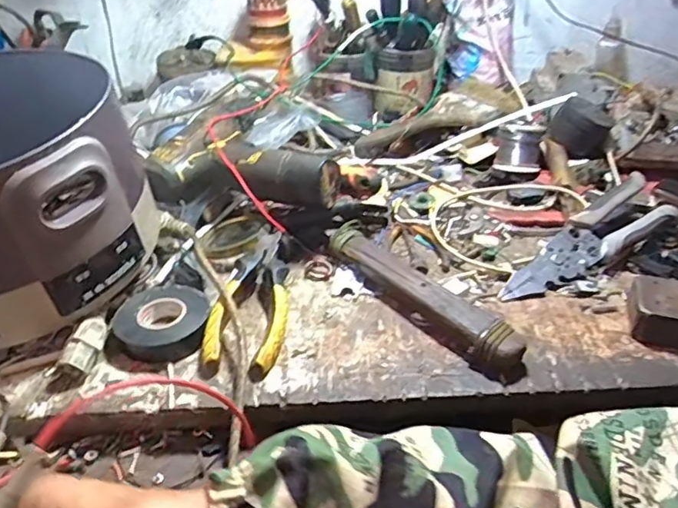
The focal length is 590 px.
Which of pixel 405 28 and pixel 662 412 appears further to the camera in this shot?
pixel 405 28

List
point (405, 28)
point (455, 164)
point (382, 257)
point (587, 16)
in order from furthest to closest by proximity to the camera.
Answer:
1. point (587, 16)
2. point (405, 28)
3. point (455, 164)
4. point (382, 257)

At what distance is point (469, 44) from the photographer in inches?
31.37

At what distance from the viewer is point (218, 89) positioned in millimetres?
726

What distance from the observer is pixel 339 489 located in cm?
29.3

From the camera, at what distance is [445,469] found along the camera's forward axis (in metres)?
0.339

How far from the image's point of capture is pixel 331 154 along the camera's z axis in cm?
70.5

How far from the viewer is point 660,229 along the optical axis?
0.573 metres

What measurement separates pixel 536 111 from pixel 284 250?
0.376 m

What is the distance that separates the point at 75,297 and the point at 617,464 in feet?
1.228

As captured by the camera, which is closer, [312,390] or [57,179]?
[57,179]

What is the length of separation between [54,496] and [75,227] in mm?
193

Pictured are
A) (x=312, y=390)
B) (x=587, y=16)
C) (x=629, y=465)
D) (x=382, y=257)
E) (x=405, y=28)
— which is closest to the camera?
(x=629, y=465)

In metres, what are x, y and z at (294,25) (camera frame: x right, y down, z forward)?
(-0.066, -0.336, 0.867)

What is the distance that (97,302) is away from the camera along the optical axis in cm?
45.7

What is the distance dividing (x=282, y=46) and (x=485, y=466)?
25.24 inches

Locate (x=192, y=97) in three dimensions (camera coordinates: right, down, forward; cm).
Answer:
(-18.9, -20.2, 76.5)

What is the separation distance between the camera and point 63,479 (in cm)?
29.5

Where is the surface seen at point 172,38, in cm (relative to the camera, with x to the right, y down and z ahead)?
(-24.1, -31.4, 85.9)

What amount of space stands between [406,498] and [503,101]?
0.564 metres

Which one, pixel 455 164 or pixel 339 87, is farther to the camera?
pixel 339 87

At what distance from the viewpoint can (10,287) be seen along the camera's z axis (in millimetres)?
422

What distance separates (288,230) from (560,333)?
0.257 m
